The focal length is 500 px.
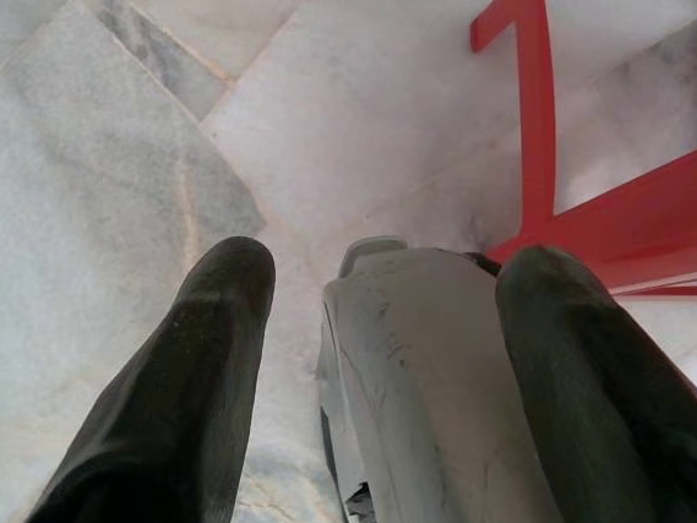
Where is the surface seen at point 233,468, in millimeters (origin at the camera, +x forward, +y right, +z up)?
(73, -17, -30)

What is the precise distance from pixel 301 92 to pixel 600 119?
0.344 metres

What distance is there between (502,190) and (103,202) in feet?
1.418

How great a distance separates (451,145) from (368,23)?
169 mm

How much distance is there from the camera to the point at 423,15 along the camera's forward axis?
1.870 feet

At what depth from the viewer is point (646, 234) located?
299 mm

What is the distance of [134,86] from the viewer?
54.2 cm

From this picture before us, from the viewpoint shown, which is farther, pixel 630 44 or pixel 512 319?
pixel 630 44

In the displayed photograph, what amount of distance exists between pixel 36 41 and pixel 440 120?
1.479 ft

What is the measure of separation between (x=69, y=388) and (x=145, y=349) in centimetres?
53.2

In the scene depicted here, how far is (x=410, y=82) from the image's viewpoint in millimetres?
561

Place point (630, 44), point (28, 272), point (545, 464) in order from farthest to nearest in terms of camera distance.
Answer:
point (630, 44) > point (28, 272) > point (545, 464)

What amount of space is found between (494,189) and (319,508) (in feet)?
1.268

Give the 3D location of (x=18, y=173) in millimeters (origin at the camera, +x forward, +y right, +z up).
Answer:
(529, -349, 93)

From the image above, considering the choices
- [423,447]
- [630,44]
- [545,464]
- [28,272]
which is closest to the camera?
[545,464]

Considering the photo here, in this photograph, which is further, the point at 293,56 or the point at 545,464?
the point at 293,56

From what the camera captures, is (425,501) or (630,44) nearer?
(425,501)

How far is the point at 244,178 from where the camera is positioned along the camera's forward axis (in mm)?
540

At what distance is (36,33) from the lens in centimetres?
54.1

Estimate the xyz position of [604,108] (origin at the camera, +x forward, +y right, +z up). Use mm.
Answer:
(573, 296, 177)

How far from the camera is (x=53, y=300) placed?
0.520 meters

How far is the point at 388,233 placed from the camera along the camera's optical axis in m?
0.544

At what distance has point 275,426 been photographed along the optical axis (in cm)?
51.8
